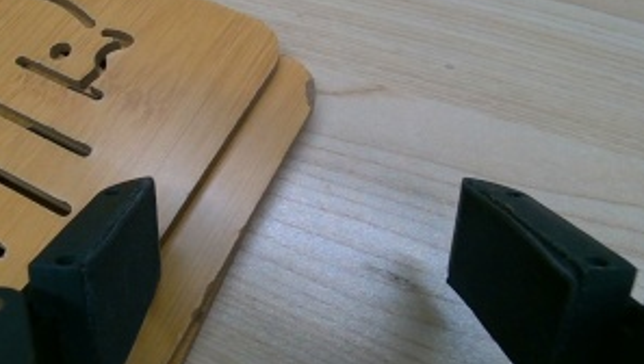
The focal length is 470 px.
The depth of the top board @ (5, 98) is 11.9 cm.
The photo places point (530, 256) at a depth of 7.6 cm.
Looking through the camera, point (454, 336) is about 11.3 cm away.
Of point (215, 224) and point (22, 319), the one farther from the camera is point (215, 224).
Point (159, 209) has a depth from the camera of 11.0 cm.
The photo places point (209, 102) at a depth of 12.4 cm.
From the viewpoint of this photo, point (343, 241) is 12.0 cm away.
